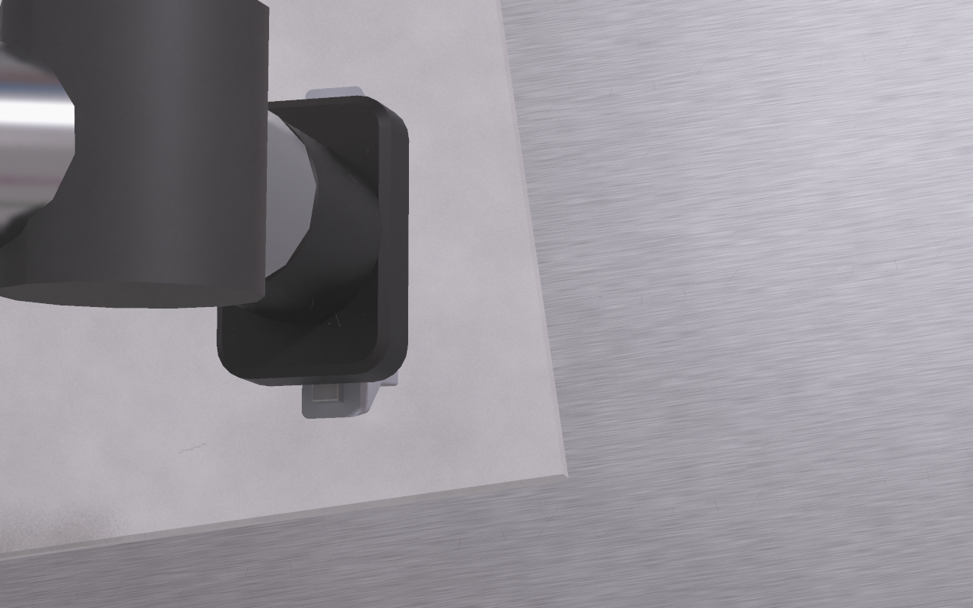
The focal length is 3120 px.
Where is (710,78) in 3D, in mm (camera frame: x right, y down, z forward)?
(159, -160, 2215)

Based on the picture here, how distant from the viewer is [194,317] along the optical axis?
1288mm

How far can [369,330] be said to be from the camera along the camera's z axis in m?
0.987

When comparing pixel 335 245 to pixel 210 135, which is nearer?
pixel 210 135

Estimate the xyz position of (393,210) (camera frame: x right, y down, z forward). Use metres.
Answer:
(-0.030, -0.030, 0.997)

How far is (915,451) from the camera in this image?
2189mm

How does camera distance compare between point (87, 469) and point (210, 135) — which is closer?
point (210, 135)

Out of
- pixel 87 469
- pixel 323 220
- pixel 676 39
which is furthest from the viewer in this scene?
pixel 676 39

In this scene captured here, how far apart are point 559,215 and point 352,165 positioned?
4.011 ft

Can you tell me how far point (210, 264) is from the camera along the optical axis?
2.760 ft

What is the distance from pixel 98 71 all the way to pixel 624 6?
1.406 m

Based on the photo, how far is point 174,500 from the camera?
4.200 ft

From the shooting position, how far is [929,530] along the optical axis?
2.183 meters

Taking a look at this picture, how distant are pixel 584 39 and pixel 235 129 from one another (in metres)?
1.381

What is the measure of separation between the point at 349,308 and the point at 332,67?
1.065 ft

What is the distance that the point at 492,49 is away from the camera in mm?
1298

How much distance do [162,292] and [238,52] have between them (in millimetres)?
69

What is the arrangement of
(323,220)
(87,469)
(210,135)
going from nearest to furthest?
(210,135), (323,220), (87,469)

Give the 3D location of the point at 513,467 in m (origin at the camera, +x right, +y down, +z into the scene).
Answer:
(0.011, 0.067, 1.281)

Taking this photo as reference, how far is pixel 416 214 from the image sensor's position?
4.238ft

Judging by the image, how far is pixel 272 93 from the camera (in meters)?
1.297

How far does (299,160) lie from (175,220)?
9.2cm
